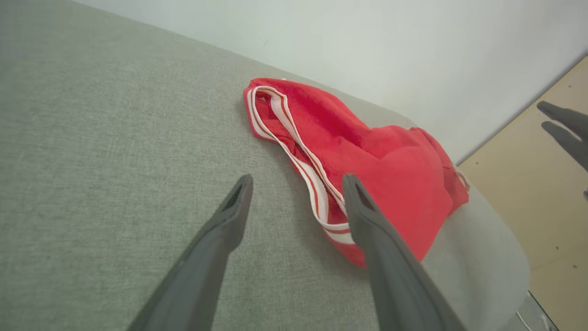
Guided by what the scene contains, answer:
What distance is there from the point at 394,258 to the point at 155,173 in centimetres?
16.1

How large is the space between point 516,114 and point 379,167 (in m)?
1.35

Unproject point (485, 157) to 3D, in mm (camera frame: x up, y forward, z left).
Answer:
(101, 1162, -1016)

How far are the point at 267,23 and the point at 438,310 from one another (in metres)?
0.62

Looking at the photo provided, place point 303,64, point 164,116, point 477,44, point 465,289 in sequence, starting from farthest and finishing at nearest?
point 477,44, point 303,64, point 465,289, point 164,116

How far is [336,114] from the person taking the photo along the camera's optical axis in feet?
0.86

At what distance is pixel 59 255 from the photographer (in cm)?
11.0

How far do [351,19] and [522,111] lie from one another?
3.550 feet

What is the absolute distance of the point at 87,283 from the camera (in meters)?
0.11

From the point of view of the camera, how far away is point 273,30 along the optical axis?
1.759 feet

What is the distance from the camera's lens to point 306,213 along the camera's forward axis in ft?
0.68

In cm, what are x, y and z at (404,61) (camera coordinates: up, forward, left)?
(36.9, 70.0, -34.7)

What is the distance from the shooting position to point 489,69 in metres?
0.81

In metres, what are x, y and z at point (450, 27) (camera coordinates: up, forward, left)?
(0.457, 0.657, -0.475)

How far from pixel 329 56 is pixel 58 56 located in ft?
1.92

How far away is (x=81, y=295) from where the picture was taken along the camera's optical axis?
107mm

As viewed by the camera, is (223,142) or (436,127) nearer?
(223,142)

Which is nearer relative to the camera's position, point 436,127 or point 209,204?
point 209,204

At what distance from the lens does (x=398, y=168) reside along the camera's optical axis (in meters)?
0.23

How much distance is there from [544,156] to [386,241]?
142.8cm

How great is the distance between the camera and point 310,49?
0.59 metres

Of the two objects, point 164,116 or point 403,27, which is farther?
point 403,27

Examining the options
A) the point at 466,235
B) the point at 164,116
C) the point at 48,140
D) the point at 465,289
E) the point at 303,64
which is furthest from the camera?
the point at 303,64
